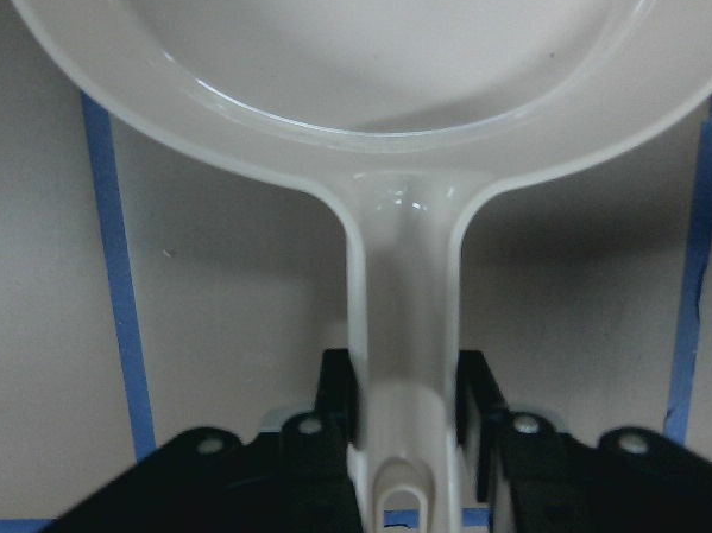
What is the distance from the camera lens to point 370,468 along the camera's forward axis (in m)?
0.155

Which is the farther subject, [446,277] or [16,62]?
[16,62]

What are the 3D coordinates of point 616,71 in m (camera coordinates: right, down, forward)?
(0.083, -0.062, 0.174)

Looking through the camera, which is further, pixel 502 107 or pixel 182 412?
pixel 182 412

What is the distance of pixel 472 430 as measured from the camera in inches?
5.09

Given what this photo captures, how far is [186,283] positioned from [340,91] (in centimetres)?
10.1

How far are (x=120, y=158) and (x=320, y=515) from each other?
18.0 centimetres

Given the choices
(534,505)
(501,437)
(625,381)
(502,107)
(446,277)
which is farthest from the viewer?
(625,381)

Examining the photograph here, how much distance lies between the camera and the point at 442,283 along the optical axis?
15.2cm

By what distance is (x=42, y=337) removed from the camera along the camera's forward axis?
23.0 cm

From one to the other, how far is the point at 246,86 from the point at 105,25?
1.77 inches

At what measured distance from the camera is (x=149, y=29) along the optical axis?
0.586 feet

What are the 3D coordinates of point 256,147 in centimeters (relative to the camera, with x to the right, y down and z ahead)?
(-3.0, -3.6, 16.5)

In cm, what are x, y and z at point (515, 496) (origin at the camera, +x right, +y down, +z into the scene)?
(2.6, 3.7, 8.8)

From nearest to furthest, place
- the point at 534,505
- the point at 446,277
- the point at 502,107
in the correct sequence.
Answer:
the point at 534,505 < the point at 446,277 < the point at 502,107

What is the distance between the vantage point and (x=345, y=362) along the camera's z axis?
0.146 meters

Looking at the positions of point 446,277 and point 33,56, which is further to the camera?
point 33,56

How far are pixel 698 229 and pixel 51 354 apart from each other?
273 millimetres

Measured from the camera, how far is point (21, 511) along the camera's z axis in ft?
0.799

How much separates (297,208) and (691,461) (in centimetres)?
16.0

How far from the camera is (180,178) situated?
0.219 m

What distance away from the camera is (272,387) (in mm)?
233

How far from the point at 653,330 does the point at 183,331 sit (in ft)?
0.646
